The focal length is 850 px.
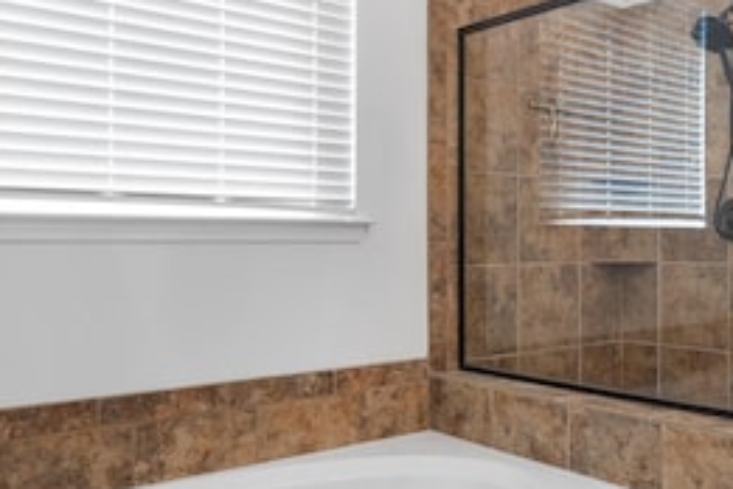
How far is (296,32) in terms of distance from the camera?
278cm

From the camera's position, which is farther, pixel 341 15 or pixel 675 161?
pixel 341 15

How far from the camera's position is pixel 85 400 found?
2451 millimetres

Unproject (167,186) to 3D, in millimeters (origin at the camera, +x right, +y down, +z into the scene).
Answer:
(-531, -165, 2576)

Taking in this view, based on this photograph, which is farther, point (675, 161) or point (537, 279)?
point (537, 279)

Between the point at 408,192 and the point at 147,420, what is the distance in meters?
1.09

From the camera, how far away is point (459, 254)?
311 cm

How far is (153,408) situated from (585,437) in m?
1.20

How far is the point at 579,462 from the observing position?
2.41 meters

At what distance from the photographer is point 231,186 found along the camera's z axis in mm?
2681

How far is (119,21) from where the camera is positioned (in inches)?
98.2

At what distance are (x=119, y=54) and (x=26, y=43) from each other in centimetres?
22

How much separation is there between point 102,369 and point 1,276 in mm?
342

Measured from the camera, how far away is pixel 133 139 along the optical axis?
8.26ft

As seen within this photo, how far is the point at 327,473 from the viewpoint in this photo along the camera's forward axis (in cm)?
260

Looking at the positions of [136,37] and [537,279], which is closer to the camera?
[136,37]

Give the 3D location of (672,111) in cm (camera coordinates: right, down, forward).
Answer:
(92, -40, 242)

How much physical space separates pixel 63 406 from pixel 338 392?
0.80 m

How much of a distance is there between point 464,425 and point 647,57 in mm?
1355

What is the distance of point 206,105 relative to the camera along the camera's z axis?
8.64ft

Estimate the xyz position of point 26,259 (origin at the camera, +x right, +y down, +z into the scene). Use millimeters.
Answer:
(-814, 35, 2376)
